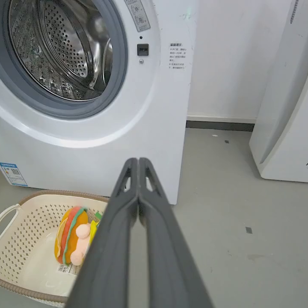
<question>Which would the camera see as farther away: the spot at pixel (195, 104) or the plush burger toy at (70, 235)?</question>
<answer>The spot at pixel (195, 104)</answer>
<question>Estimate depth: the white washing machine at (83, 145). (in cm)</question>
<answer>57.2 centimetres</answer>
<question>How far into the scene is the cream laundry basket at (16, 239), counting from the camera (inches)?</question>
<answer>20.0 inches</answer>
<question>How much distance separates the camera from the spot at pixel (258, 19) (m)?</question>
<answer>0.776 metres</answer>
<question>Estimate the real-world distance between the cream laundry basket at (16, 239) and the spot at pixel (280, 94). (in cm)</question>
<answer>85.7 centimetres</answer>
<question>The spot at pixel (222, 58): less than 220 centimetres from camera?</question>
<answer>Yes</answer>
